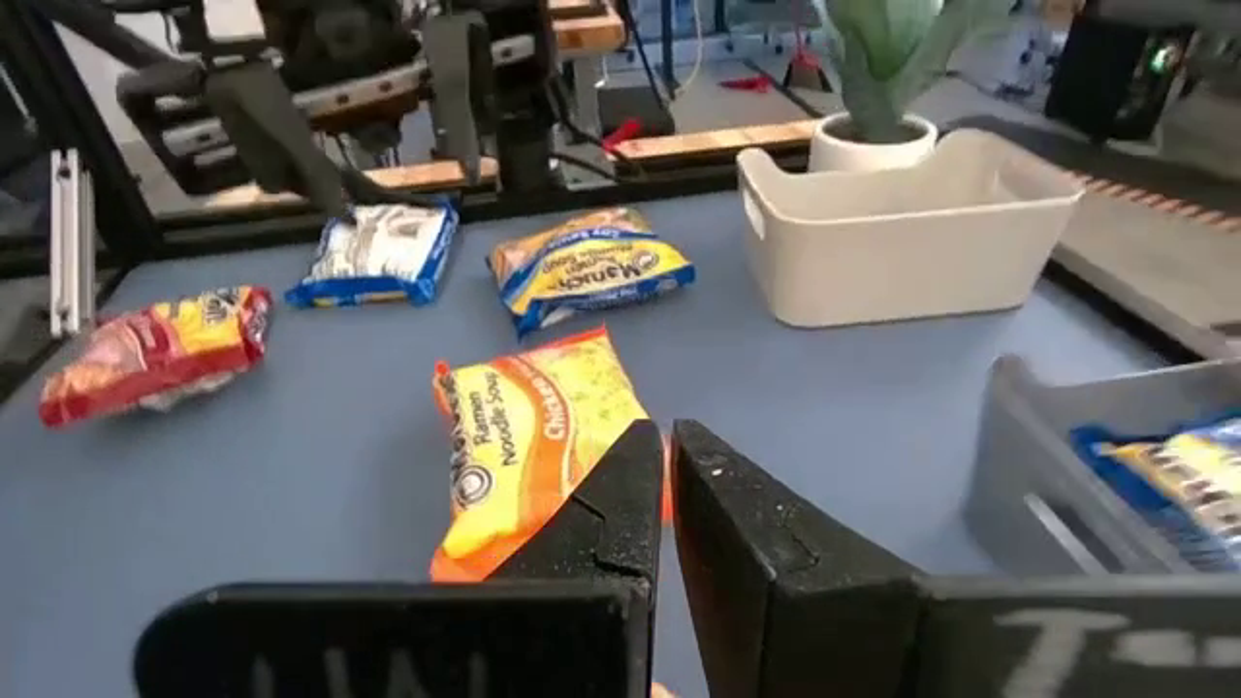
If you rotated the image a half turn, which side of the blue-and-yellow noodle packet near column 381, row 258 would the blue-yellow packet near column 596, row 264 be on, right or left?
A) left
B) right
A)
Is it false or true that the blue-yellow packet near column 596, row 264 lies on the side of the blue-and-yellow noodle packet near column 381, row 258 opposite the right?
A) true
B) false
B)
